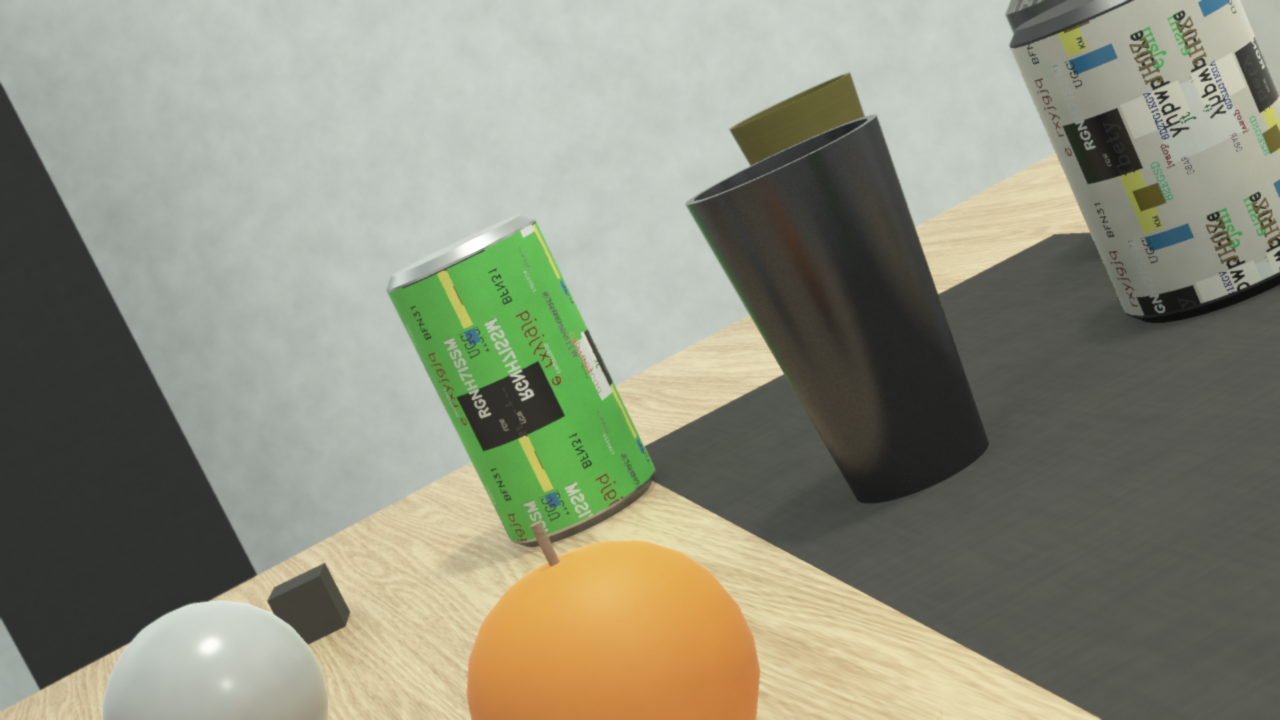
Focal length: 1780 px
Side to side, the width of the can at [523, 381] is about 6.4 cm.
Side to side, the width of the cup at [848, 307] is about 5.4 cm.
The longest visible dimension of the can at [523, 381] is 12.3 cm.
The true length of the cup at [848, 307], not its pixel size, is 12.1 cm.
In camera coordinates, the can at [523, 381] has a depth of 69.1 cm.
